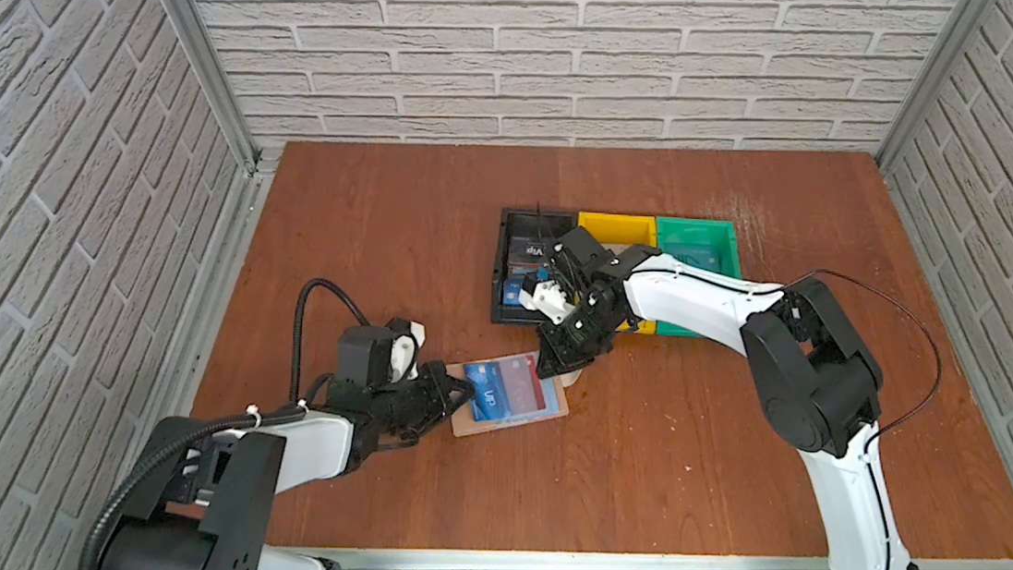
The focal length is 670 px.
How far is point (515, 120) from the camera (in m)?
1.232
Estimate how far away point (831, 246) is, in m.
1.133
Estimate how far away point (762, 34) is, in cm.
110.1
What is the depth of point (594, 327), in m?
0.841
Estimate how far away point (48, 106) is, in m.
0.753
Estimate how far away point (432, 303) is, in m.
1.038
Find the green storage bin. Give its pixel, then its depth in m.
(706, 242), 1.186 m
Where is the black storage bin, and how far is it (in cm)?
(524, 236), 109.6 cm
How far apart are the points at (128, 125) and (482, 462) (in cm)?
66.0
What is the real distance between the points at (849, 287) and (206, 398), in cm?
83.6
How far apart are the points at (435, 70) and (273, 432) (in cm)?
77.7
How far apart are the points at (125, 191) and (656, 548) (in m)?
0.829
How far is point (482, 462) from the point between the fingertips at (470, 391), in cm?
9.4
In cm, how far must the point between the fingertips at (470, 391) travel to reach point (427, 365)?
11.3
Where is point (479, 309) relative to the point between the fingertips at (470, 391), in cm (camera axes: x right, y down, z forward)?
0.3, -9.9, 11.0
